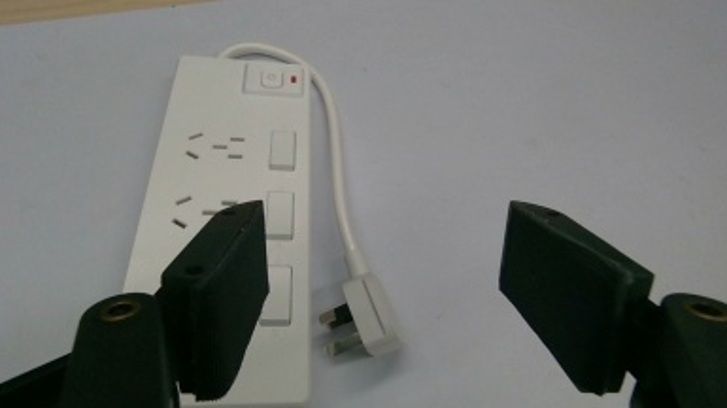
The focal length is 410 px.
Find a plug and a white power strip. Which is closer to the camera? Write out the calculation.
Plug: at (367, 310), depth: about 18.7 cm
White power strip: at (233, 152), depth: about 23.2 cm
Comparison: 18.7 < 23.2
Closer: plug
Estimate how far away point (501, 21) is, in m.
0.39
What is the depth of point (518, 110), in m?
0.32
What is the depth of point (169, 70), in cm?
28.9
